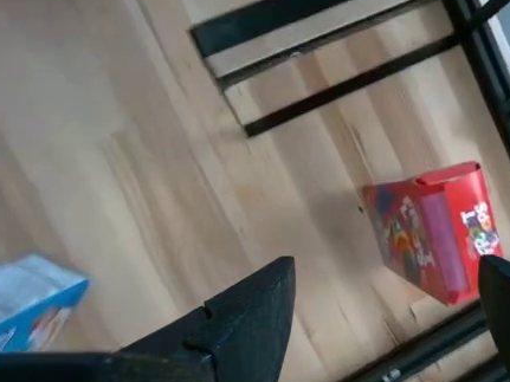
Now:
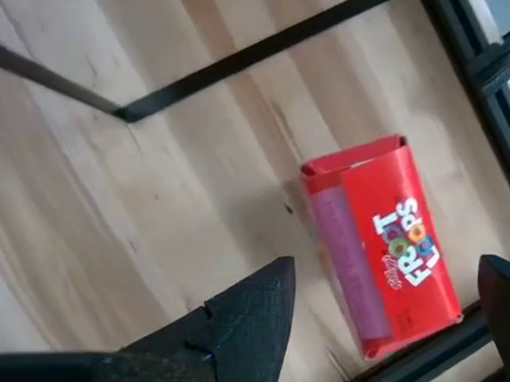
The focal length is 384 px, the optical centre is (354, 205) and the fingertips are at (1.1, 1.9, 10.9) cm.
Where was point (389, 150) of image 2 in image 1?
[471, 171]
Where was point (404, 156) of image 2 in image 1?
[479, 175]
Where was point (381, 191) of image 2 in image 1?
[466, 196]
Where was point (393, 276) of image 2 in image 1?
[471, 251]
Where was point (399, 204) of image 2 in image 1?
[476, 205]
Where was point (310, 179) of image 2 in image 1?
[421, 187]
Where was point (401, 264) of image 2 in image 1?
[476, 243]
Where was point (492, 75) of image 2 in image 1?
out of view
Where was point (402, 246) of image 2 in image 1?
[477, 232]
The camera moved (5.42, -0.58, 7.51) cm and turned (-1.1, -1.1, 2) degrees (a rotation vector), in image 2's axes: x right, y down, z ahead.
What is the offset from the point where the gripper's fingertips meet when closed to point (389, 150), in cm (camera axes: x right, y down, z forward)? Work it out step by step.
In image 1: (471, 171)
Lens distortion: small
With the camera's turn undone = (471, 171) rotated by (1.1, 1.1, -2) degrees = (478, 159)
Disparity in x = 478 - 389 = 89 px
Pixels from centre = 478 - 354 = 124 px
Depth = (focal length * move right - pixels from centre * move ahead) / disparity = (384 * 5.42 - 124 * 7.51) / 89 = (2081.28 - 931.24) / 89 = 1150.04 / 89 = 12.9 cm
Right of the camera = (x - centre x) * depth / focal length = (389 - 354) * 12.9 / 384 = 1.2 cm
Down from the camera = (y - centre y) * depth / focal length = (150 - 205) * 12.9 / 384 = -1.8 cm
From the fingertips = (right, down, depth) - fingertips = (1.2, -1.8, 12.9) - (1.1, 1.9, 10.9) = (0.1, -3.7, 2.0) cm
Between the fingers? no
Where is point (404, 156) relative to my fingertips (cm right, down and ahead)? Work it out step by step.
In image 1: (479, 175)
Lens distortion: small
With the camera's turn undone = (479, 175) rotated by (1.1, 1.1, -2) degrees = (486, 163)
Disparity in x = 486 - 404 = 82 px
Pixels from centre = 486 - 354 = 132 px
Depth = (focal length * move right - pixels from centre * move ahead) / disparity = (384 * 5.42 - 132 * 7.51) / 82 = (2081.28 - 991.32) / 82 = 1089.96 / 82 = 13.3 cm
Right of the camera = (x - centre x) * depth / focal length = (404 - 354) * 13.3 / 384 = 1.7 cm
Down from the camera = (y - centre y) * depth / focal length = (156 - 205) * 13.3 / 384 = -1.7 cm
From the fingertips = (right, down, depth) - fingertips = (1.7, -1.7, 13.3) - (1.1, 1.9, 10.9) = (0.6, -3.6, 2.4) cm
Between the fingers? no
